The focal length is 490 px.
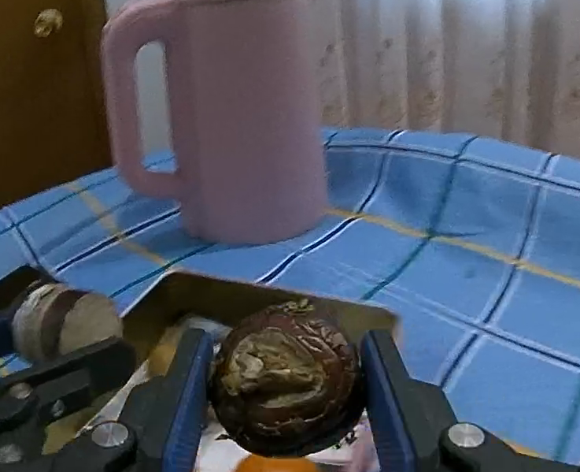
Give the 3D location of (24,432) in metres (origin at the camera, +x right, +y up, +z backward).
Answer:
(-0.069, -0.052, -0.106)

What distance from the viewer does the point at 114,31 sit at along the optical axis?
0.31 meters

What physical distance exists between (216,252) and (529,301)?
247 millimetres

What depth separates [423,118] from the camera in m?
1.13

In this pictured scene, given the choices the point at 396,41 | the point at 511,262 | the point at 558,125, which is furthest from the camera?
the point at 558,125

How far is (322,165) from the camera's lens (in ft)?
1.40

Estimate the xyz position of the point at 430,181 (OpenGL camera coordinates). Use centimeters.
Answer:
(12.3, 4.7, -40.9)

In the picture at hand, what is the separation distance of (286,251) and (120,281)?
0.14 metres

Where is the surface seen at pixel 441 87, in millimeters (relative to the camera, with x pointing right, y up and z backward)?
(380, 367, -1122)

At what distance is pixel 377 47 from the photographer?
0.99 meters

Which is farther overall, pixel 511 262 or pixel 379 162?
pixel 379 162

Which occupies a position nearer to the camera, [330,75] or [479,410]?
[479,410]

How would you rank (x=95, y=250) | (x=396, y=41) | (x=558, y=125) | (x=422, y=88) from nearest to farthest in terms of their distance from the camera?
(x=95, y=250) → (x=396, y=41) → (x=422, y=88) → (x=558, y=125)

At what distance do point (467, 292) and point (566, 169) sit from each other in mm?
144

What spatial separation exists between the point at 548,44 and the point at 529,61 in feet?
0.30

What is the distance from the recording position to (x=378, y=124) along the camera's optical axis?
106.9cm

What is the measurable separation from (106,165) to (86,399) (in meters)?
1.03

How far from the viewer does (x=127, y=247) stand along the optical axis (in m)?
0.41

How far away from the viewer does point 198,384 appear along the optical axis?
10.0 centimetres

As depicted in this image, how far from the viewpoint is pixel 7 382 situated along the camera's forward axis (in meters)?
0.12

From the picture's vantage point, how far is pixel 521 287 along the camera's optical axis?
1.040 feet

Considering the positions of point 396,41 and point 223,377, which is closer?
point 223,377

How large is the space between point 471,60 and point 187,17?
3.214 ft
